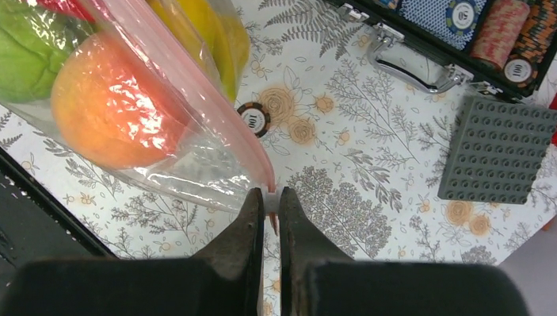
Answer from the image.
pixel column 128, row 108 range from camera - 15.4 cm
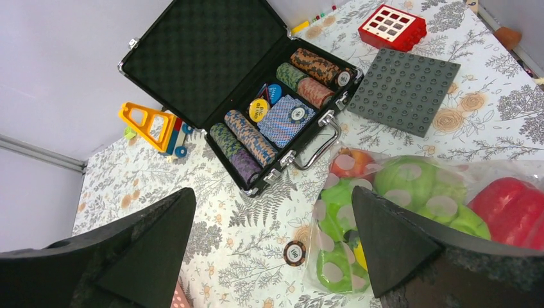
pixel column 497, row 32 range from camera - 42.2 cm
